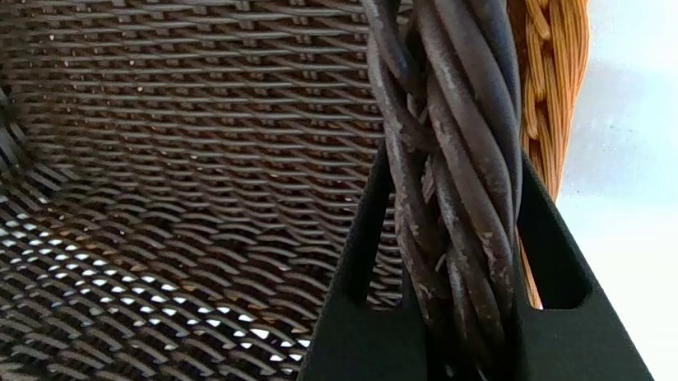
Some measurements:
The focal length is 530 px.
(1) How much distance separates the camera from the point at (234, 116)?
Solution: Roughly 0.266 meters.
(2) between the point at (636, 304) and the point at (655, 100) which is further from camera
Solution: The point at (636, 304).
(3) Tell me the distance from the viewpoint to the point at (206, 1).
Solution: Roughly 0.244 meters.
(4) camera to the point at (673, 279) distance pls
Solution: Roughly 0.258 meters.
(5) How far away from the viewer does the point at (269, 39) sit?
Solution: Roughly 0.239 meters.
